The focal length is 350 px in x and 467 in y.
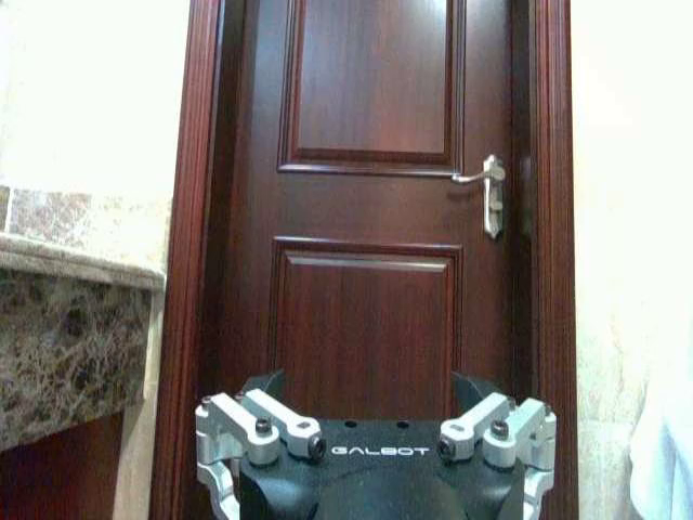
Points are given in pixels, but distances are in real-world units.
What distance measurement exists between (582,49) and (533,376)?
20.79 inches

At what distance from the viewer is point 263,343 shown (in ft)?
2.74

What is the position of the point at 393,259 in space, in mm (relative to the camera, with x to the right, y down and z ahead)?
(96, -8, 838)

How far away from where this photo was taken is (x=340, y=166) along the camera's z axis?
86.5cm

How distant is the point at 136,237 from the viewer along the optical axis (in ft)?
2.62

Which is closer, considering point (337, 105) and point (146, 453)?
point (146, 453)

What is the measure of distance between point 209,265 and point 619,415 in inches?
34.35

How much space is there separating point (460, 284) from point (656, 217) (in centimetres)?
39.3

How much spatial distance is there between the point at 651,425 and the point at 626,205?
32.6 cm

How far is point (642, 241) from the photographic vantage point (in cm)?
70.5

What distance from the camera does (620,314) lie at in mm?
699

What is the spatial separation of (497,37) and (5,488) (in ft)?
4.22

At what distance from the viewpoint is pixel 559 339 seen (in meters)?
0.69

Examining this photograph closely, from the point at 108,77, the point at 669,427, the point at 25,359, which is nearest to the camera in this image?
the point at 25,359

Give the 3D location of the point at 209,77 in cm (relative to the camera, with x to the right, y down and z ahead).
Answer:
(-32.3, -31.4, 78.4)

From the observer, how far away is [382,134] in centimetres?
86.7

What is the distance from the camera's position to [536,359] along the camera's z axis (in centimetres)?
70.1

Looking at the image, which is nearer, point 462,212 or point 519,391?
point 519,391

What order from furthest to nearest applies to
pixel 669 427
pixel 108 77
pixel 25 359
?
pixel 108 77, pixel 669 427, pixel 25 359

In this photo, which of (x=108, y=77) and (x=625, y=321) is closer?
(x=625, y=321)

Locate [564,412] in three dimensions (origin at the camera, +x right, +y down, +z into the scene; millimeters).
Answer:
(406, 214, 673)

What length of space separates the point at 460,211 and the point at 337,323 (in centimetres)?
35.4

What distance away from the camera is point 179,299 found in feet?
2.41
